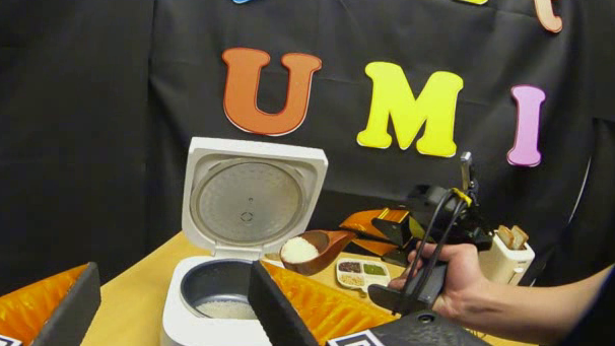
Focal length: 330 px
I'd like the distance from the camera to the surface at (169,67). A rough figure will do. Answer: approximately 94 centimetres
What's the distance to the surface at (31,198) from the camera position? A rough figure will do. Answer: approximately 61 centimetres
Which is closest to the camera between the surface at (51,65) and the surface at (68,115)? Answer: the surface at (51,65)
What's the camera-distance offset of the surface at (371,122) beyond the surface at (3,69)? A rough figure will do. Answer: approximately 53 centimetres
